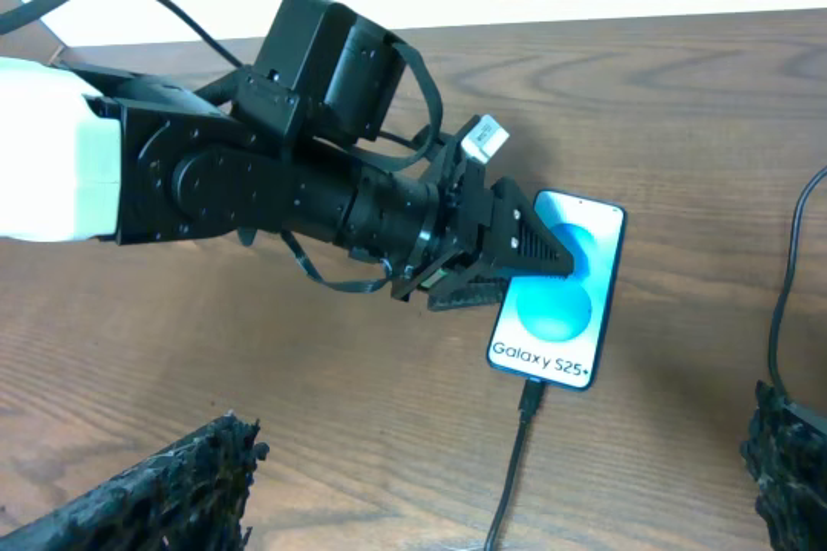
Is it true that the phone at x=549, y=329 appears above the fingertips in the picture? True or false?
True
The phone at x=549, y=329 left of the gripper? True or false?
False
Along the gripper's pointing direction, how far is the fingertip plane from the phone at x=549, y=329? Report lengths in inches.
Approximately 9.2 in
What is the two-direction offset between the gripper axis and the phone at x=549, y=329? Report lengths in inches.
Right by 1.7 in; down by 4.4 in
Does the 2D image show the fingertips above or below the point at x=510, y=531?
Above
